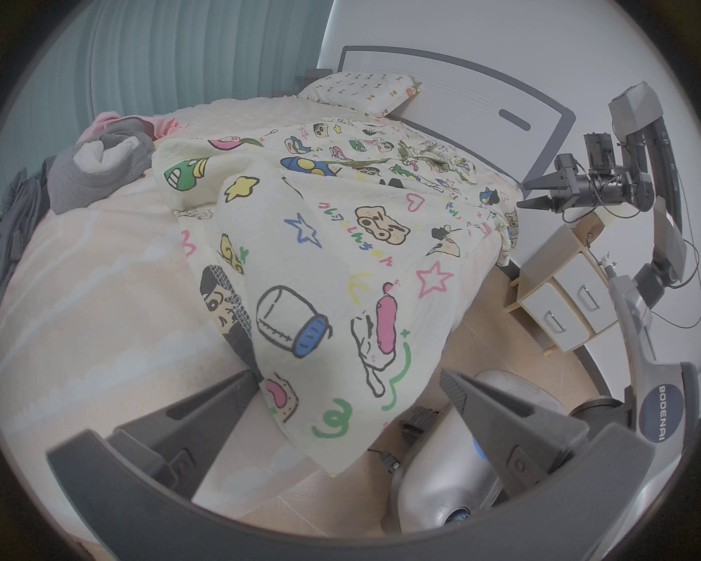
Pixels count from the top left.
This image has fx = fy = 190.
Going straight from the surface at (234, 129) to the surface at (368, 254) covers 386 mm.
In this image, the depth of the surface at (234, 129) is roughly 267 mm.
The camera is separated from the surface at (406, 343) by 94 mm.
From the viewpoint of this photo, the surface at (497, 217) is 239 mm away.
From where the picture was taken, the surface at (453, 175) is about 299 mm away.
